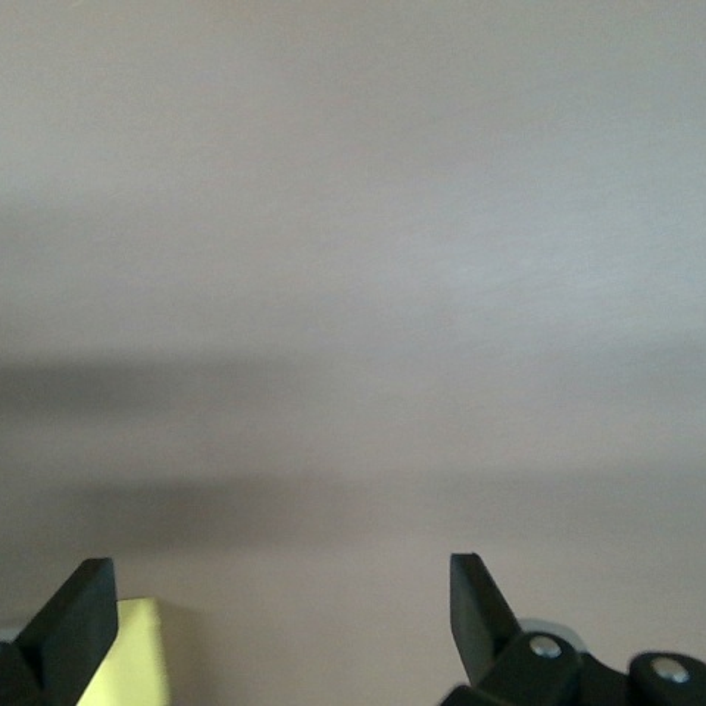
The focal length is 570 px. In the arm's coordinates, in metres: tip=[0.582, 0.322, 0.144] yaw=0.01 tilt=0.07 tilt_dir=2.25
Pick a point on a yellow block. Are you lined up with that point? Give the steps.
Yellow block: at (131, 677)
Going straight down, the gripper lands at: (312, 450)
Error right in the image ≈ -0.094 m
Error up in the image ≈ -0.112 m
Image right, in the arm's axes = (cos(yaw), sin(yaw)) = (cos(0.01), sin(0.01)) = (1.000, 0.010)
Image up, in the arm's axes = (-sin(yaw), cos(yaw)) = (-0.010, 1.000)
Move = error right × image right + error up × image up = -0.094 × (1.000, 0.010) + (-0.112) × (-0.010, 1.000) = (-0.093, -0.113) m
New position = tip + move = (0.582, 0.322) + (-0.093, -0.113) = (0.489, 0.209) m
Distance to move = √((-0.093)² + (-0.113)²) = 0.146 m
Lined up (within 0.02 m)? 0.146 ≥ 0.02, so no
